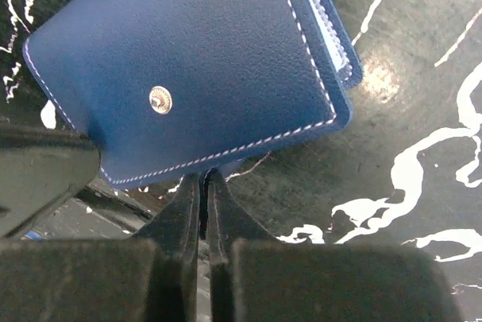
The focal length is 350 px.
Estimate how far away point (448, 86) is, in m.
0.12
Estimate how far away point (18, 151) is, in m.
0.10
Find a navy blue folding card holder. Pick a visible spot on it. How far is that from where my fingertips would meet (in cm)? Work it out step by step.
Where the fingertips would meet: at (205, 179), depth ~ 14.9 cm
Navy blue folding card holder: at (193, 61), depth ~ 9.8 cm
Ahead = object depth - fingertip depth = 9.8 - 14.9 = -5.1 cm
Right of the fingertips ~ -0.3 cm
Down from the fingertips ~ -4.0 cm
Distance = sqrt(ahead**2 + right**2 + down**2) = sqrt((-5.1)**2 + (-0.3)**2 + (-4.0)**2) = 6.5 cm
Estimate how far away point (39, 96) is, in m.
0.17
